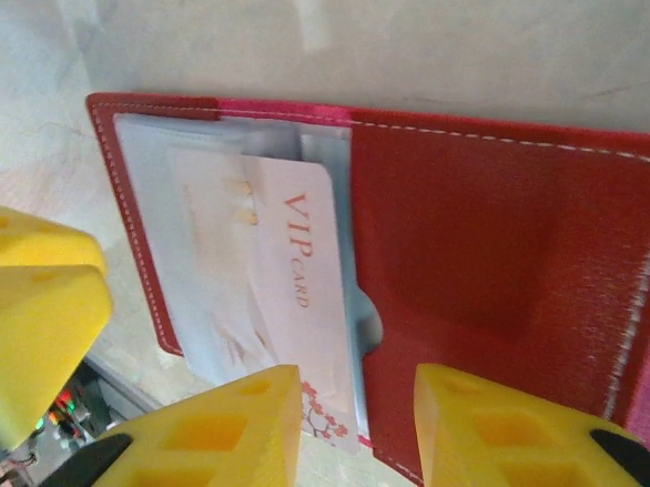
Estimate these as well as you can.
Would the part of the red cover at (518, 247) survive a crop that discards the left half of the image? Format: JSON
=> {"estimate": "yes"}
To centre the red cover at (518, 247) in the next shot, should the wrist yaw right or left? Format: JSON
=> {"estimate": "right"}
